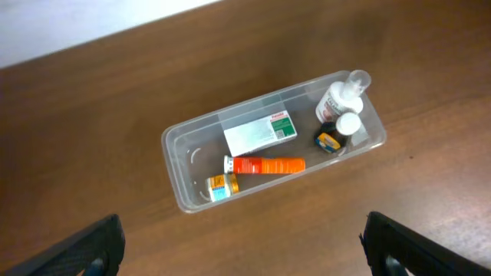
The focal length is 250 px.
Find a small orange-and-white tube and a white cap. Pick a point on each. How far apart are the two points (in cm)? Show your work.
Small orange-and-white tube: pixel (238, 165), depth: about 42.4 cm
White cap: pixel (348, 123), depth: about 35.4 cm
Gap in the image plane: about 17.3 cm
Depth gap = 42.4 - 35.4 = 7.0 cm
Total distance = sqrt(gap in the image plane^2 + depth gap^2) = sqrt(17.3^2 + 7.0^2) = 18.7 cm
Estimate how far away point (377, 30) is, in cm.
53.9
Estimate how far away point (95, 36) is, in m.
0.54
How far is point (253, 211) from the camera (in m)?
0.43
